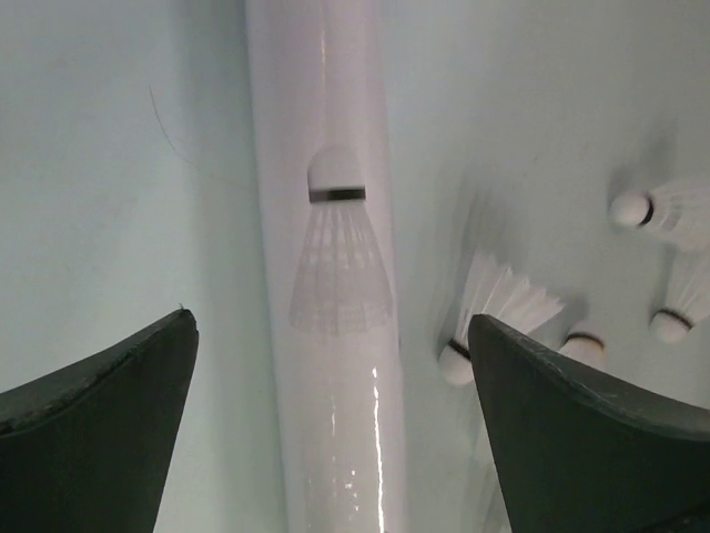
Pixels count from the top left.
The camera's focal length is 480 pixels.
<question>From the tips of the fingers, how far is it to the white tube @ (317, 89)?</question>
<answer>Close to 4.5 inches.</answer>
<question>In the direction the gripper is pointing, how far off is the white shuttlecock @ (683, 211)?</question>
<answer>Approximately 7.2 inches.</answer>
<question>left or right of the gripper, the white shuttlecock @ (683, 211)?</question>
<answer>Right!</answer>
